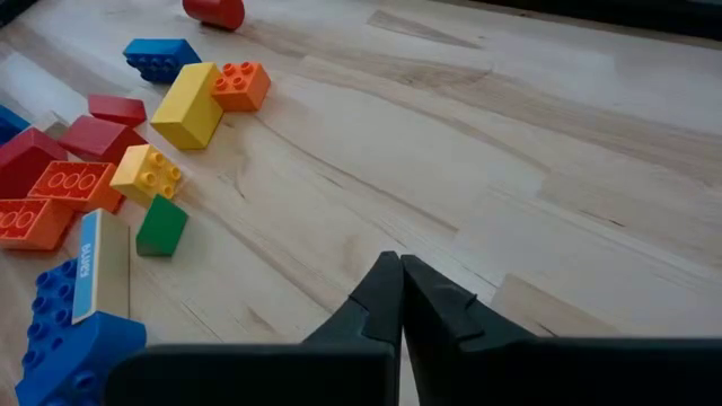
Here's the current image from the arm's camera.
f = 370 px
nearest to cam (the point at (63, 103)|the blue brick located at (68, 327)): the blue brick located at (68, 327)
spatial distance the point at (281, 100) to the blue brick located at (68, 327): 20 centimetres
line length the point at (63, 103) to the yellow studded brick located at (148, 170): 22 centimetres
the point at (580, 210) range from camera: 18 centimetres
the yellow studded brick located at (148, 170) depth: 24 centimetres
